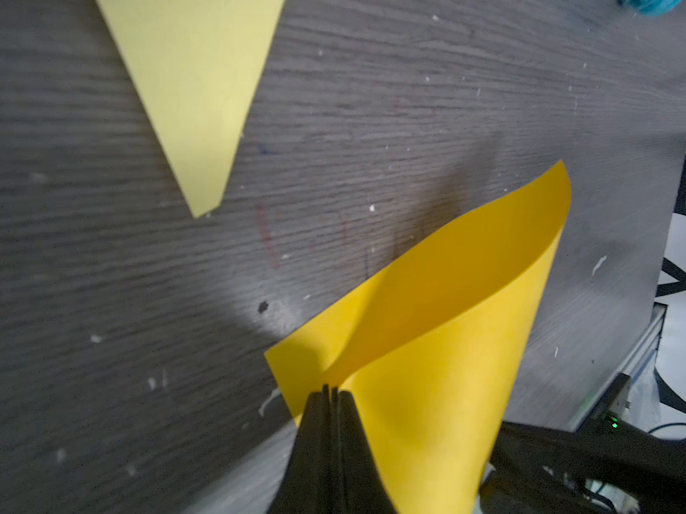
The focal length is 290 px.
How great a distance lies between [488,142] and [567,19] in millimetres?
93

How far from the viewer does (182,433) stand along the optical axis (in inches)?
3.05

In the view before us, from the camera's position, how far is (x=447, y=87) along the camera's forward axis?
0.112 metres

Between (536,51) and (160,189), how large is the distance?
0.591ft

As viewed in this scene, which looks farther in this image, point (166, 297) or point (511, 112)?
point (511, 112)

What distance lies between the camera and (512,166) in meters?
0.151

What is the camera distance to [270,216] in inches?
3.15

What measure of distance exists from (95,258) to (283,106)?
56 millimetres

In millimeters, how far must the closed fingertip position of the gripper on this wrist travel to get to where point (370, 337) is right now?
27

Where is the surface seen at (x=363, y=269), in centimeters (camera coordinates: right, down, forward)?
(0.7, 0.4, 10.5)

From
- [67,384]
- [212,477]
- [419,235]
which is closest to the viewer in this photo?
[67,384]

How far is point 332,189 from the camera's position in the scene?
9.1 centimetres

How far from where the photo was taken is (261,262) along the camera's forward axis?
0.267 feet

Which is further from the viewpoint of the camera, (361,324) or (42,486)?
(361,324)

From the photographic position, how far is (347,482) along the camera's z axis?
0.206 ft

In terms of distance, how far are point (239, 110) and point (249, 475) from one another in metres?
0.103

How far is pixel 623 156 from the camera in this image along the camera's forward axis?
256mm

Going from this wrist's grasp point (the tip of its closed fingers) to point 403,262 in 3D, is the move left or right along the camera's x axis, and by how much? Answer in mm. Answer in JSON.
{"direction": "right", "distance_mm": 30}

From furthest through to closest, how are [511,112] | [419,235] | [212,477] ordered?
[511,112], [419,235], [212,477]

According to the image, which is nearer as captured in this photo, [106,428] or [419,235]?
[106,428]

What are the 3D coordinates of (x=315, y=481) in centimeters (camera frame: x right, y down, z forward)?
(-0.6, 4.5, 6.2)

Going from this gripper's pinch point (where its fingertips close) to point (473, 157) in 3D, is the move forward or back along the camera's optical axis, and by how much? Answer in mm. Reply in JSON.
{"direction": "forward", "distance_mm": 33}

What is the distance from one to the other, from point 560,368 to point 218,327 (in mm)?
292

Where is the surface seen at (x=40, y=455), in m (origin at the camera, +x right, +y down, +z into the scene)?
(-0.066, 0.041, 0.059)

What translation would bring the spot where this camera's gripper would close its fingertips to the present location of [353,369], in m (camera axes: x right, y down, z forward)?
(0.010, -0.013, 0.001)

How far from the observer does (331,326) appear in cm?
9.9
